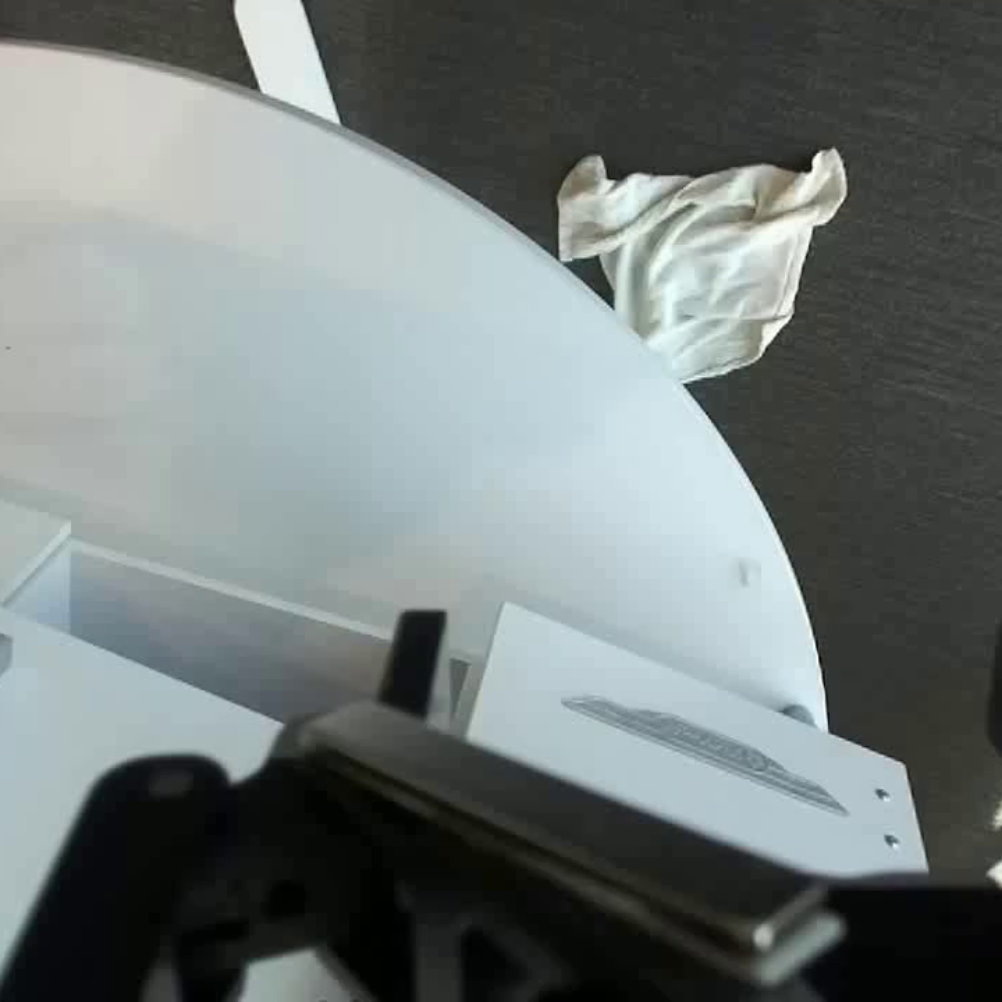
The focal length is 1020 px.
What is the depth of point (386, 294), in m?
0.553
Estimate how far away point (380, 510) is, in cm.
62.5
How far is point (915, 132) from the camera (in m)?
1.154
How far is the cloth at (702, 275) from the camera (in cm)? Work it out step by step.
Actual size ≈ 25.2 cm
Opposite edges: (701, 177), (705, 376)
Size in the image = √((705 - 701)² + (376 - 177)²) = 199 px
Distance from the camera = focal length × actual size / size in the image = 1020 × 25.2 / 199 = 129.2 cm
